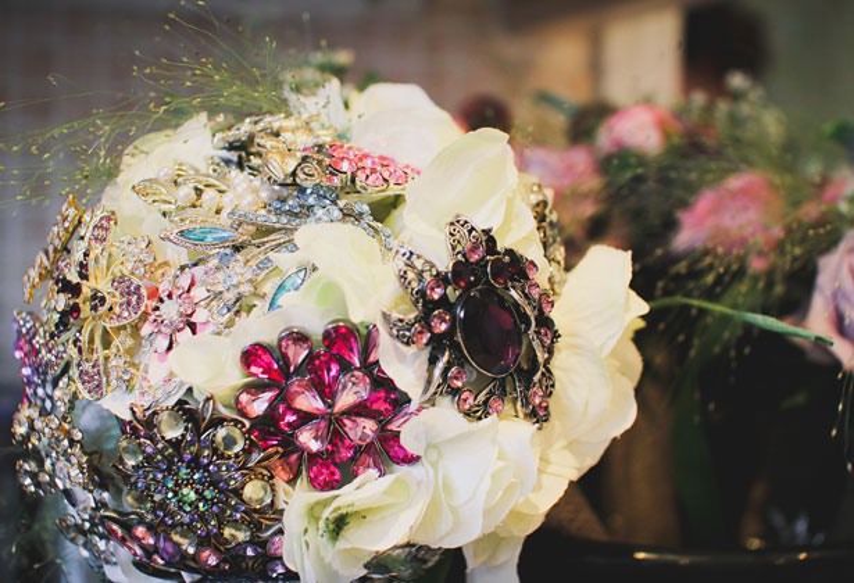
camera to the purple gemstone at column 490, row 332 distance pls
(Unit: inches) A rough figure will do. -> 10
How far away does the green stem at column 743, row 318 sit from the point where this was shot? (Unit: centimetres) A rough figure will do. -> 30
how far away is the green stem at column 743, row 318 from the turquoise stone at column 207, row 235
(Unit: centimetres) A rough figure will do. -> 16
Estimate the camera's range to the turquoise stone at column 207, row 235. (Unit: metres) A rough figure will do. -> 0.28
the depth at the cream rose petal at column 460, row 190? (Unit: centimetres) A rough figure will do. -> 28
